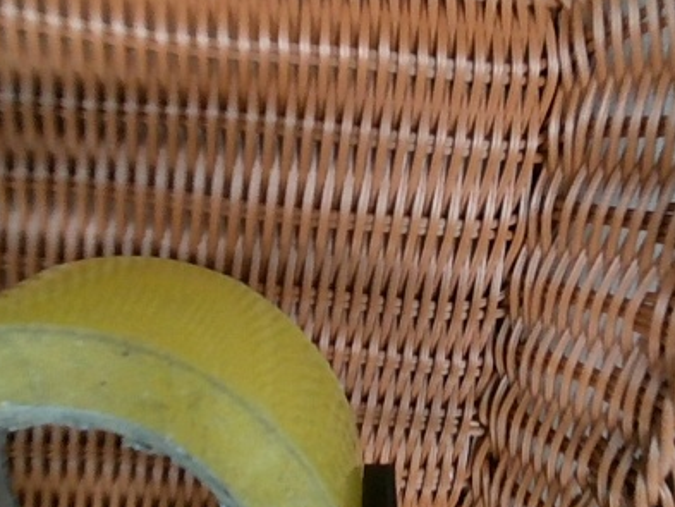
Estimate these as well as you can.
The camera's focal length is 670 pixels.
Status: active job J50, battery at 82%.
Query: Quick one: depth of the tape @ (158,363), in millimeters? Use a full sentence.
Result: Relative to the camera, the tape @ (158,363) sits at a depth of 116 millimetres.
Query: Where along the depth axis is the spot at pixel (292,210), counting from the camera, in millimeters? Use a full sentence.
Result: The spot at pixel (292,210) lies at roughly 202 millimetres from the camera.
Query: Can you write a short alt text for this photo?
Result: Part of a yellow roll of tape in front of brown woven wicker.
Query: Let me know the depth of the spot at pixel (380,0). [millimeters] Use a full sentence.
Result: Seen from the camera, the spot at pixel (380,0) lies at a depth of 186 millimetres.
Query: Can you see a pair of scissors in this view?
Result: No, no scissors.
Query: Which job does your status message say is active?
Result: The active job is J50.
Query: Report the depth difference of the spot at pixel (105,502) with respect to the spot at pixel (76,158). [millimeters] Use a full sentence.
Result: The distance from the camera to the spot at pixel (105,502) minus the distance to the spot at pixel (76,158) comes out to 34 millimetres.
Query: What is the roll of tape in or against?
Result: A brown woven wicker surface.
